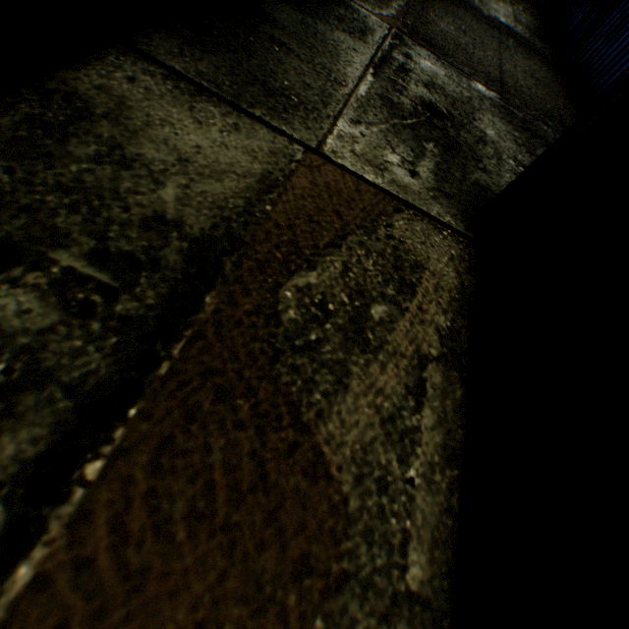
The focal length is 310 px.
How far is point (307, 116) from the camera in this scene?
312cm

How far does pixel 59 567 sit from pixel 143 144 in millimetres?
2420

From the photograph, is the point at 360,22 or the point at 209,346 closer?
the point at 209,346

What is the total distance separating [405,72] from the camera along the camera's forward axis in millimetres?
4496

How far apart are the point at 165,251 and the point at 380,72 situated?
13.4ft

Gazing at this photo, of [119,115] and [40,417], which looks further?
[119,115]

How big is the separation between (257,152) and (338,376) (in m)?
1.97

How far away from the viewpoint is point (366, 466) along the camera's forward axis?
1736 millimetres

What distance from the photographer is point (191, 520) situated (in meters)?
1.37

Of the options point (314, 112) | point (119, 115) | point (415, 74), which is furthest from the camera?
point (415, 74)

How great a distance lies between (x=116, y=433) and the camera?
1421 mm

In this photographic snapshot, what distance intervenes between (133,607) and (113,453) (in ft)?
1.87

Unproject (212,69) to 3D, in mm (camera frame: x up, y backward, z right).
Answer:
(2296, -2945, -953)

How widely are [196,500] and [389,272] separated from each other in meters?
1.96

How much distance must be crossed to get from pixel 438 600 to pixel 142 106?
12.1ft

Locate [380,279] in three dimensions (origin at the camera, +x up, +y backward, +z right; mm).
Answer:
(270, -2434, 513)

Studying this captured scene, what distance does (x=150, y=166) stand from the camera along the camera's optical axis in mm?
2178

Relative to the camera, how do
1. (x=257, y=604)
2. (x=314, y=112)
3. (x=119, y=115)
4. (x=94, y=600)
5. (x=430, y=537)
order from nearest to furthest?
(x=94, y=600) < (x=257, y=604) < (x=430, y=537) < (x=119, y=115) < (x=314, y=112)

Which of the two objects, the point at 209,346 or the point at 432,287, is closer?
the point at 209,346

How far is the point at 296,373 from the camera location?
6.05ft

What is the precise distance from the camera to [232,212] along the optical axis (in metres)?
2.24

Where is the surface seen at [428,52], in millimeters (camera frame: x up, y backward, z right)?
(4336, -5207, 1879)

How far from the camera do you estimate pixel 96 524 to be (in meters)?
1.26
